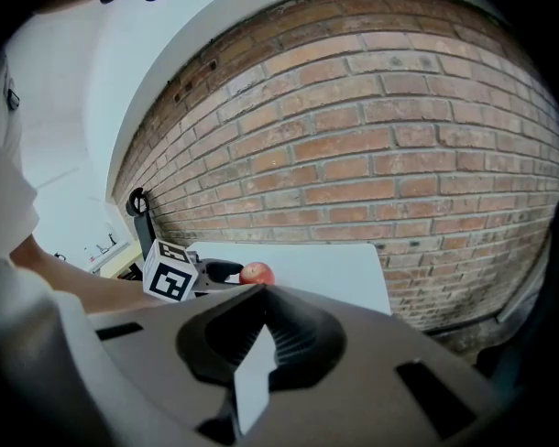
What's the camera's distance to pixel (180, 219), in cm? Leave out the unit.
64.1

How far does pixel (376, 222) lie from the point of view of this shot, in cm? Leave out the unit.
32.8

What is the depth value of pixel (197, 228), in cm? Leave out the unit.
61.7

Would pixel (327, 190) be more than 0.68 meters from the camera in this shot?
Nope

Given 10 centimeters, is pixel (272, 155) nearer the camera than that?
Nope

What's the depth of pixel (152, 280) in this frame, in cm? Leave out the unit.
14.4

